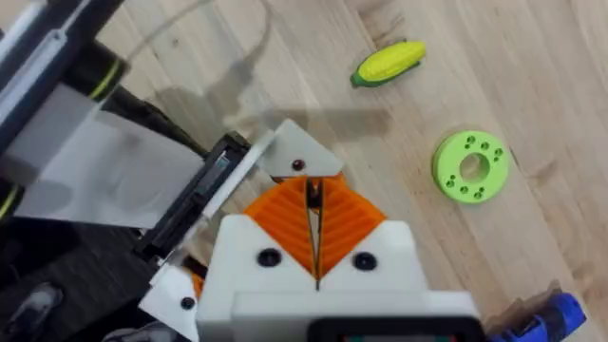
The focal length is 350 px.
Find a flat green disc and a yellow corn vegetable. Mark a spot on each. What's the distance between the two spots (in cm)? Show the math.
Flat green disc: pixel (470, 165), depth ≈ 43.3 cm
Yellow corn vegetable: pixel (389, 63), depth ≈ 38.3 cm
Difference across the image ≈ 15.9 cm
Depth difference = 43.3 - 38.3 = 5.0 cm
Total distance = √(difference across the image² + depth difference²) = √(15.9² + 5.0²) = 16.7 cm
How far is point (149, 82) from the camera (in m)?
0.402
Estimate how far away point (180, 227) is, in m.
0.243
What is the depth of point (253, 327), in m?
0.102
